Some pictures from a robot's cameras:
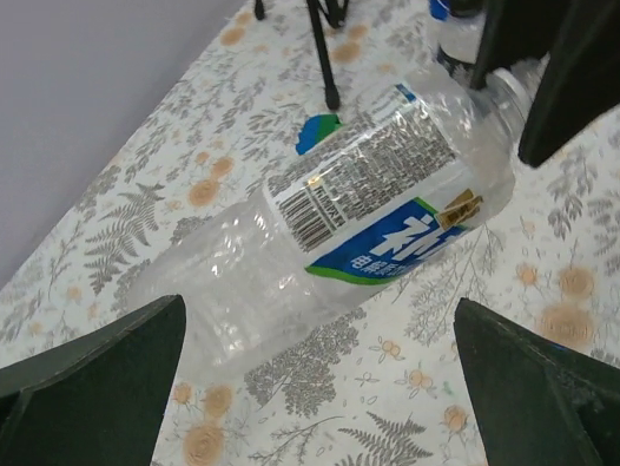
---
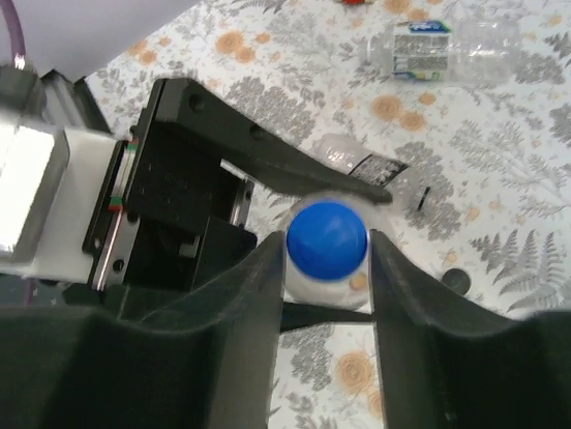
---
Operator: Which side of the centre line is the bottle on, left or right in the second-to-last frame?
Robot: right
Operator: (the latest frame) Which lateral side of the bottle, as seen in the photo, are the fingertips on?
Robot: left
